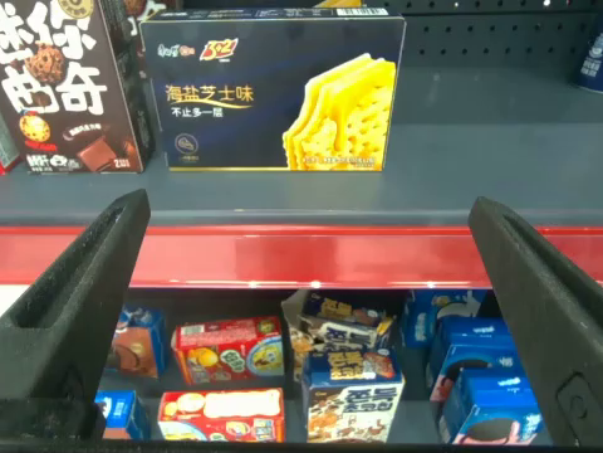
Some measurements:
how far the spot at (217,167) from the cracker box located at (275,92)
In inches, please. 2.8 in
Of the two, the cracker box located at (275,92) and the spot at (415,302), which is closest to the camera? The cracker box located at (275,92)
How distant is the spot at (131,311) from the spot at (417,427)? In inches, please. 16.2 in
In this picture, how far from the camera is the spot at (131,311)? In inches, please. 22.5 in
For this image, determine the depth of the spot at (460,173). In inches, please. 12.4 in
